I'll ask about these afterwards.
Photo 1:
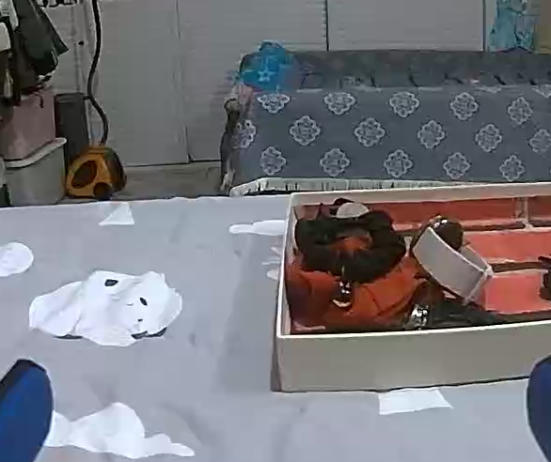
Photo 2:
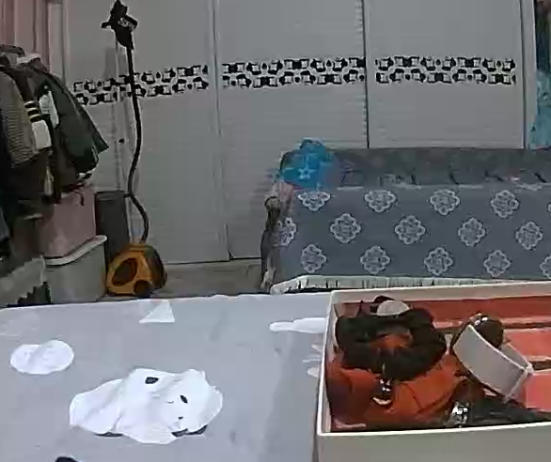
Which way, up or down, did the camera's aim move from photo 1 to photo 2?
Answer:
up
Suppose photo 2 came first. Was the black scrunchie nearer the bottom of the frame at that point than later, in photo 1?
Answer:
yes
